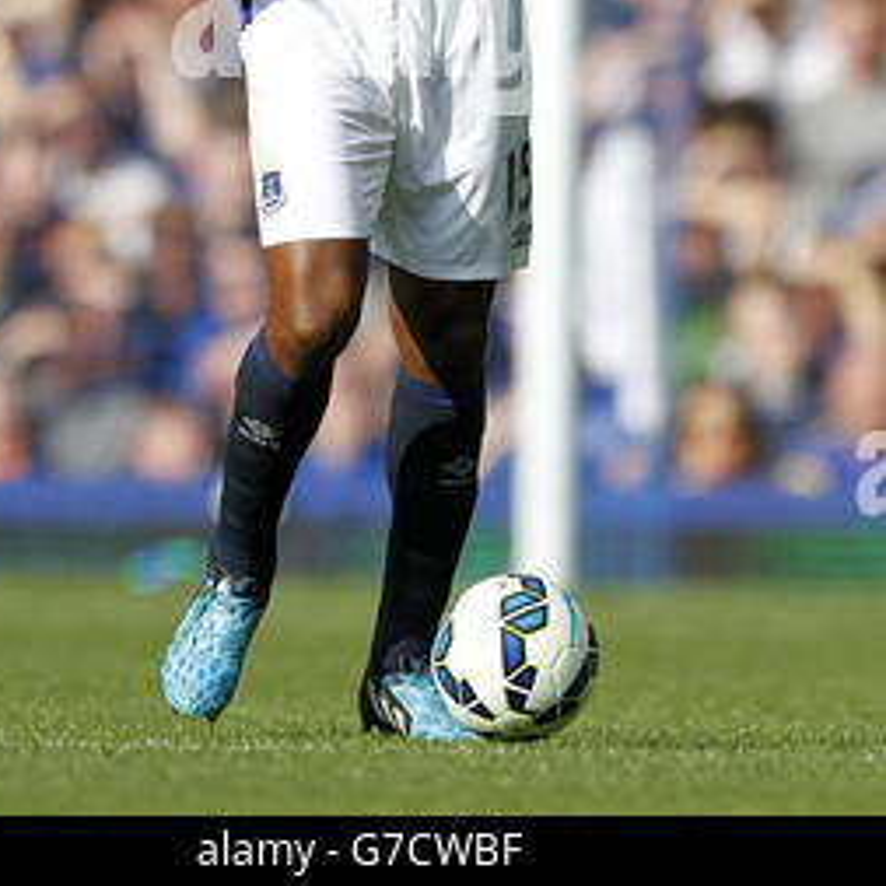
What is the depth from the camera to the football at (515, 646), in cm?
1099.2
